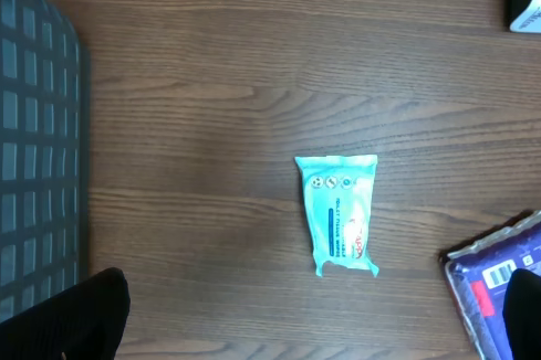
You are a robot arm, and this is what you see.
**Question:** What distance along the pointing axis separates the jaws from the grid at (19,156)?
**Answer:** Roughly 0.17 m

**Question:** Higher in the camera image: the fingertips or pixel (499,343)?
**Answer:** The fingertips

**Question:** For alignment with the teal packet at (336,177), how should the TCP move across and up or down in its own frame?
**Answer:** 0.03 m right, 0.11 m down

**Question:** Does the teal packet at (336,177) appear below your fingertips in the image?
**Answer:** No

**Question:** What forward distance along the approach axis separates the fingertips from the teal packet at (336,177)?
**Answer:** Roughly 0.26 m

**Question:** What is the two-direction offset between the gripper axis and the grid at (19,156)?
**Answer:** 0.21 m left, 0.04 m down

